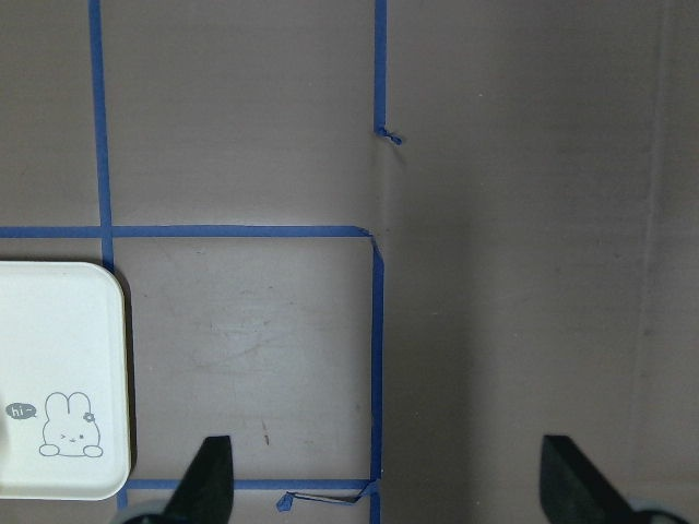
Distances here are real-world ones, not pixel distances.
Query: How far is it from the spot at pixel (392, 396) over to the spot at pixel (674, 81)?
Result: About 37 cm.
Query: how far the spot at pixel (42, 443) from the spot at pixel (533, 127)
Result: About 53 cm.
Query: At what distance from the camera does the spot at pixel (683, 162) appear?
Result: About 44 cm.
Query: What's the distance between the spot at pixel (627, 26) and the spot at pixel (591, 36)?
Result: About 3 cm.
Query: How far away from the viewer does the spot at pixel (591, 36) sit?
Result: About 43 cm.
